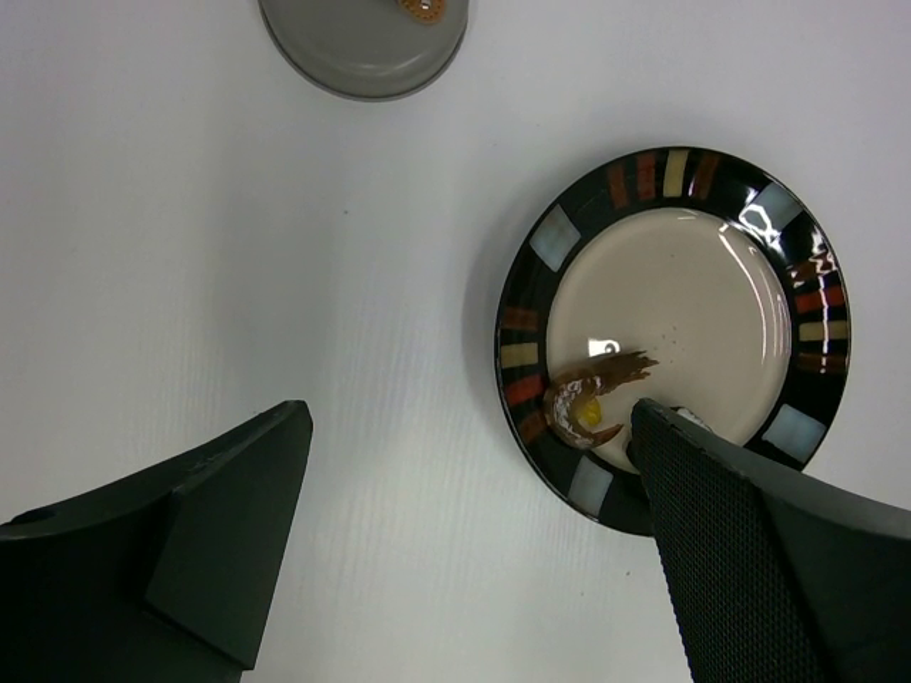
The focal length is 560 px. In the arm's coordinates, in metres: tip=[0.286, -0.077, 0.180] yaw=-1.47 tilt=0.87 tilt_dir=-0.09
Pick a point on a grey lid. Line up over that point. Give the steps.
Grey lid: at (359, 49)
Spot straight below the gripper: (407, 370)
Gap right in the image: about -0.026 m
Gap up in the image: about 0.164 m
Image right, in the arm's axes = (cos(yaw), sin(yaw)) = (cos(-1.47), sin(-1.47)) = (0.101, -0.995)
Image up, in the arm's axes = (-sin(yaw), cos(yaw)) = (0.995, 0.101)
Move = gap right * image right + gap up * image up = -0.026 * (0.101, -0.995) + 0.164 * (0.995, 0.101) = (0.161, 0.042) m
Target = tip + move = (0.286, -0.077) + (0.161, 0.042) = (0.447, -0.035) m
Distance to move = sqrt(0.161^2 + 0.042^2) = 0.166 m
Lined up already (within 0.02 m)? 0.166 >= 0.02, so no
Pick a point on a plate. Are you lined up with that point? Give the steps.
Plate: at (678, 255)
Spot straight below the gripper: (407, 370)
Gap right in the image: about 0.158 m
Gap up in the image: about 0.066 m
Image right, in the arm's axes = (cos(yaw), sin(yaw)) = (cos(-1.47), sin(-1.47)) = (0.101, -0.995)
Image up, in the arm's axes = (-sin(yaw), cos(yaw)) = (0.995, 0.101)
Move = gap right * image right + gap up * image up = 0.158 * (0.101, -0.995) + 0.066 * (0.995, 0.101) = (0.082, -0.151) m
Target = tip + move = (0.286, -0.077) + (0.082, -0.151) = (0.368, -0.228) m
Distance to move = sqrt(0.082^2 + (-0.151)^2) = 0.172 m
Lined up (within 0.02 m)? 0.172 >= 0.02, so no
